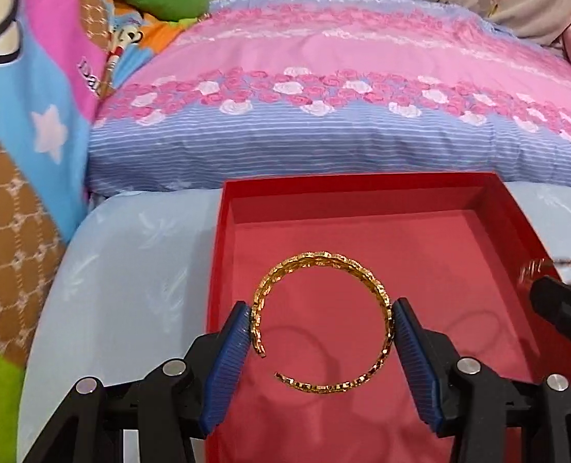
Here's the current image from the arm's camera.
Depth of pixel (180, 153) from the viewer in cm? Tell me briefly. The depth is 32.7 cm.
Work out how far pixel (79, 146) is from the camera's viewpoint. In cm, please. Tell me briefly. It's 30.4 cm away.
What's the z-distance of pixel (254, 71) from the camera in cm? Tell me briefly. Pixel (254, 71) sits about 40.2 cm away.
